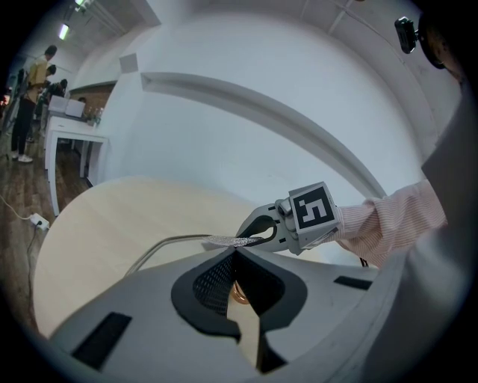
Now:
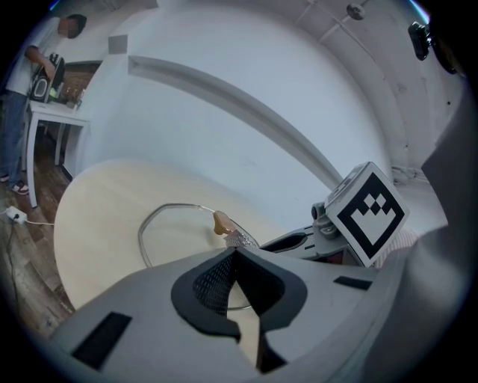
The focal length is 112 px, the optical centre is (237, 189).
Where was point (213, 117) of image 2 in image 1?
[231, 126]
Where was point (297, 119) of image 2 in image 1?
[325, 119]
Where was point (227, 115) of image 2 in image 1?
[246, 122]
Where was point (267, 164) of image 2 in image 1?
[294, 174]
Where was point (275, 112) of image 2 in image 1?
[299, 114]
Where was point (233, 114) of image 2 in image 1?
[252, 120]
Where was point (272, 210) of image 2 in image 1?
hidden
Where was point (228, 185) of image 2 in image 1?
[251, 199]
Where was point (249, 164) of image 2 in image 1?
[274, 174]
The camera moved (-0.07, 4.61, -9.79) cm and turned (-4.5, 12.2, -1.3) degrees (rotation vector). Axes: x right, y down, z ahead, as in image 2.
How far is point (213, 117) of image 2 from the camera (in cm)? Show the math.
Match in image 1: (231, 126)
Lens distortion: too large to triangulate
Estimated depth: about 85.4 cm
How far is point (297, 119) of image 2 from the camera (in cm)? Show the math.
Match in image 1: (325, 119)
Lens distortion: too large to triangulate
Estimated depth: about 79.4 cm
